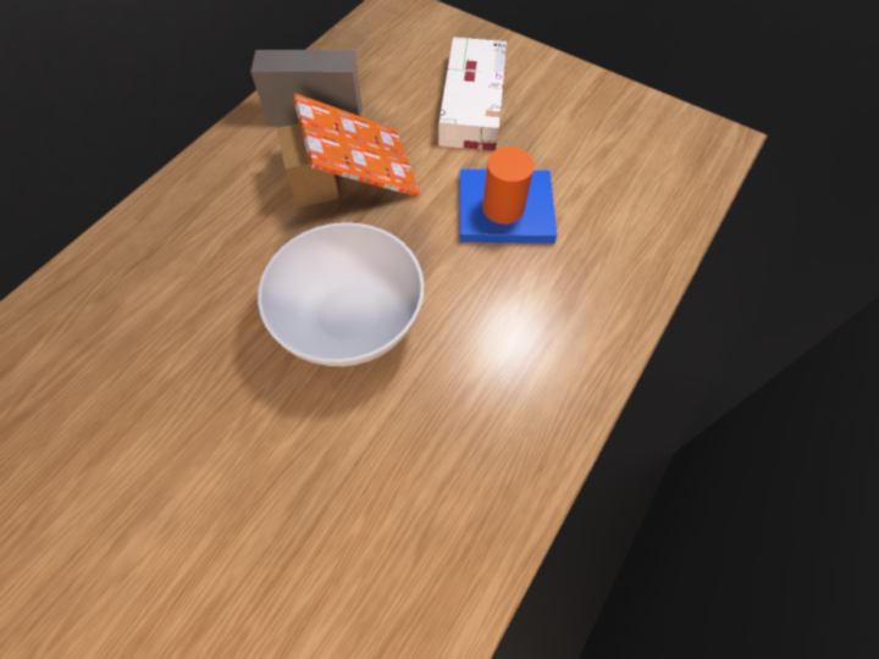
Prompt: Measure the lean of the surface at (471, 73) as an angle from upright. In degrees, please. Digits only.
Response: 90

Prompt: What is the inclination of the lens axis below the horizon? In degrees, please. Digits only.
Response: 61

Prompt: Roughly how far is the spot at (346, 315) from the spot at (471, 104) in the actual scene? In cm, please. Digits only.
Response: 29.5

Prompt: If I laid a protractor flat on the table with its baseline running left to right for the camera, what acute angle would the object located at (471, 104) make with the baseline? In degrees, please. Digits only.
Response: 83

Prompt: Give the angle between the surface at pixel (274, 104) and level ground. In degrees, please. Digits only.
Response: 90

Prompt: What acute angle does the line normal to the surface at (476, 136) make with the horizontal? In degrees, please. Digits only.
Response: 0

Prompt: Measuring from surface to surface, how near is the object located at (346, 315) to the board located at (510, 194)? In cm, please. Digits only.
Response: 7.5

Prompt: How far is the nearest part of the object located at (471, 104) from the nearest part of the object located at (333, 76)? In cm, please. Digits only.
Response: 9.7

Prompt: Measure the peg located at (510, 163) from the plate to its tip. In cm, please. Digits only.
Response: 6.3

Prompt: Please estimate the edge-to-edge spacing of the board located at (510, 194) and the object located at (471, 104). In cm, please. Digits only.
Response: 4.2

